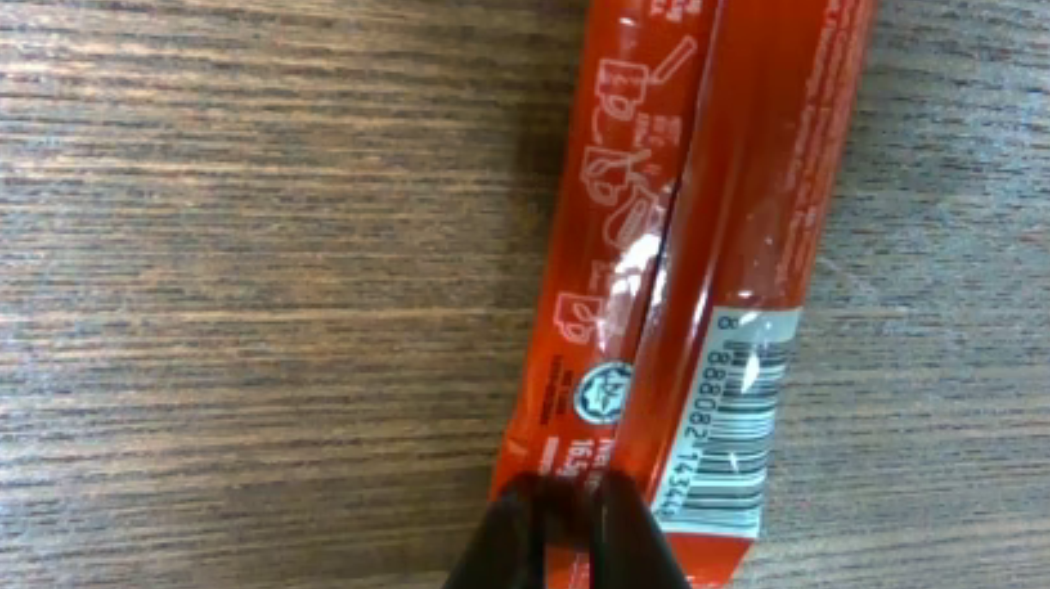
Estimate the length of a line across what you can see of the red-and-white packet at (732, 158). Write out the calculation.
True span ~ 2.8 cm
Endpoints: (571, 128), (832, 177)
Span in pixels = sqrt((832 - 571)**2 + (177 - 128)**2) = 266 px
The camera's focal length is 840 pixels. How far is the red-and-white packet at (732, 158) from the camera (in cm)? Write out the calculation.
Depth = focal length * true span / span in pixels = 840 * 2.8 / 266 = 8.8 cm
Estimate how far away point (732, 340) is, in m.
0.09
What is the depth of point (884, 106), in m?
0.10
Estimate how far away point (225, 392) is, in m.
0.08
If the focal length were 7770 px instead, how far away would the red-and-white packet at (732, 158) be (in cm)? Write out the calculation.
Depth = focal length * true span / span in pixels = 7770 * 2.8 / 266 = 81.8 cm
